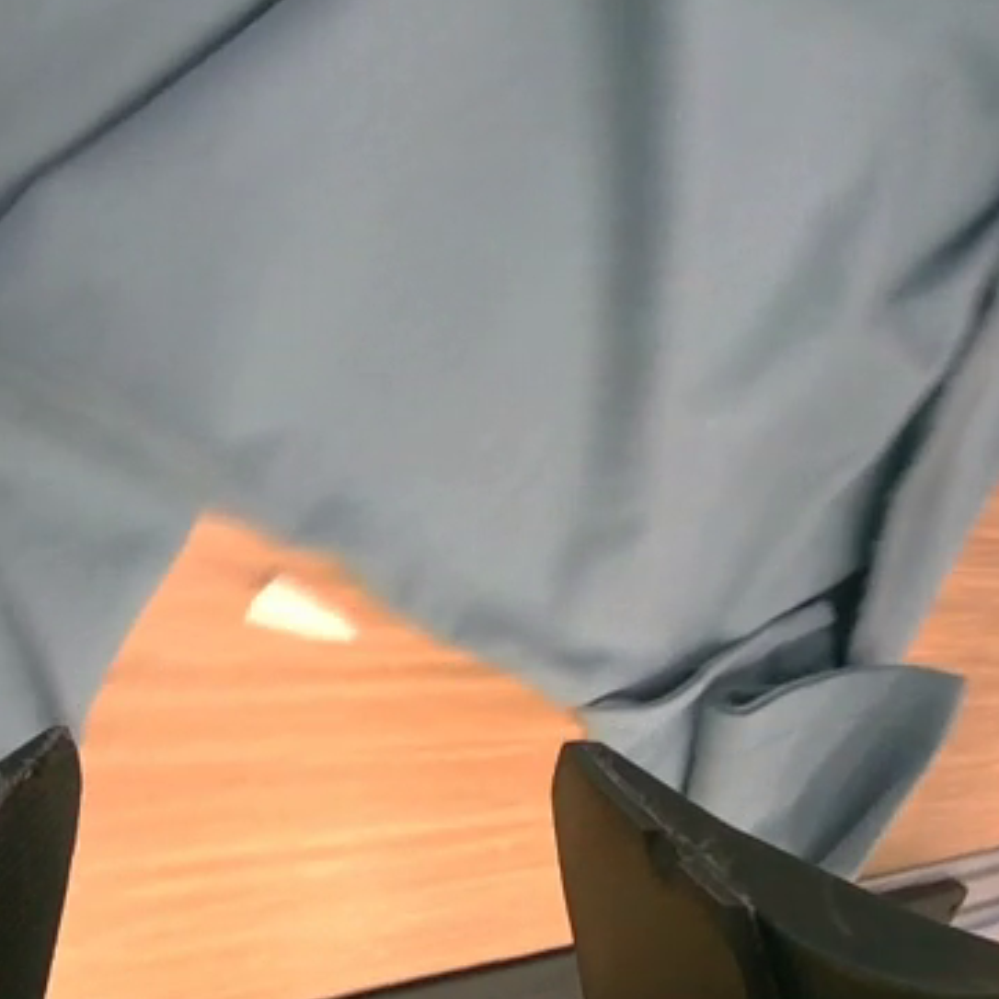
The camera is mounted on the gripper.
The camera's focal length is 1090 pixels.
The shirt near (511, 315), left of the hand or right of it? Right, I think.
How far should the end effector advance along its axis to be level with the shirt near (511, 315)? That'd be 0.144 meters.
